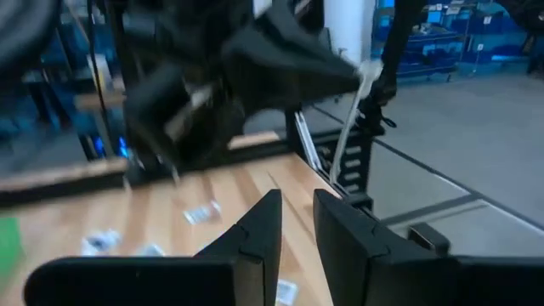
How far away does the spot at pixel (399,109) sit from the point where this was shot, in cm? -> About 366.8 centimetres
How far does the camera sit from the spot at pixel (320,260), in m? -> About 0.390 metres
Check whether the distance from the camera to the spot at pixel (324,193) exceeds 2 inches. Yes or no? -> Yes
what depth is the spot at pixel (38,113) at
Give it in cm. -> About 350.4 centimetres
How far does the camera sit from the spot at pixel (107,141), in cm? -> About 172.9 centimetres
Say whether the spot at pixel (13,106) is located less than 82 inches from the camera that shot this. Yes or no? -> No
